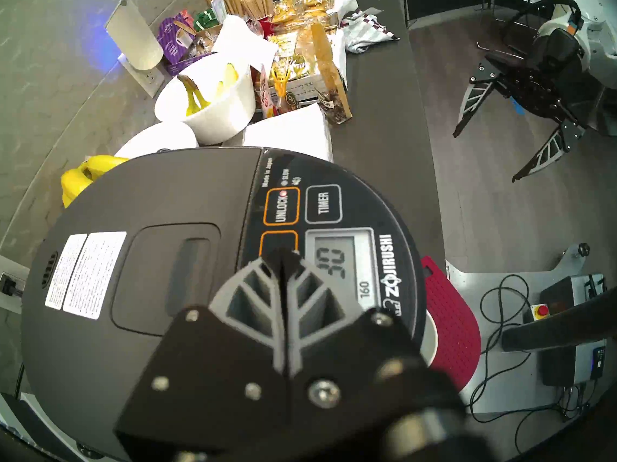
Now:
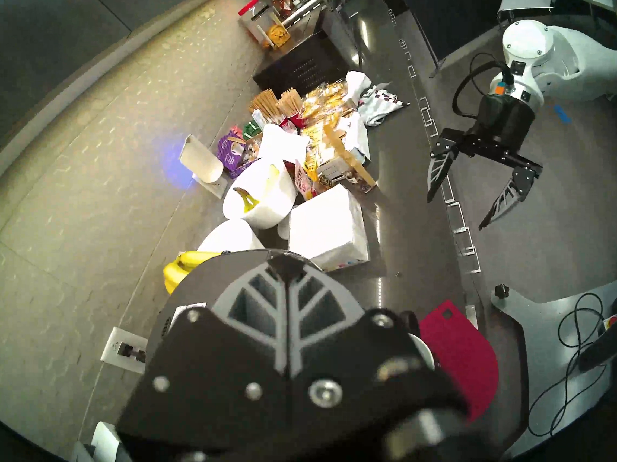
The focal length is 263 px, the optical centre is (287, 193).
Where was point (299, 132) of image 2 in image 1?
[266, 38]
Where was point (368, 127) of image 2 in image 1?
[349, 53]
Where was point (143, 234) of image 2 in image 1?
[39, 124]
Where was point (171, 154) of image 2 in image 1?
[95, 21]
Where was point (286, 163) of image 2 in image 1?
[250, 66]
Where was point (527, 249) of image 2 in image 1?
[456, 219]
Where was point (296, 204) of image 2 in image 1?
[253, 120]
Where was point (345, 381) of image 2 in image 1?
on the gripper
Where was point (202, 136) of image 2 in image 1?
[141, 8]
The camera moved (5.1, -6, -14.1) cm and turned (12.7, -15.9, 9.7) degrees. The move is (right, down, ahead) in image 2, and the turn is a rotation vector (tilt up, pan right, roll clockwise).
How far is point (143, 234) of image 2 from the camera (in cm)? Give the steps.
In image 1: (39, 124)
Lens distortion: too large to triangulate
Depth ≈ 61.9 cm
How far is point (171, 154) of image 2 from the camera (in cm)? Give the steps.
In image 1: (95, 21)
Lens distortion: too large to triangulate
Depth ≈ 74.5 cm
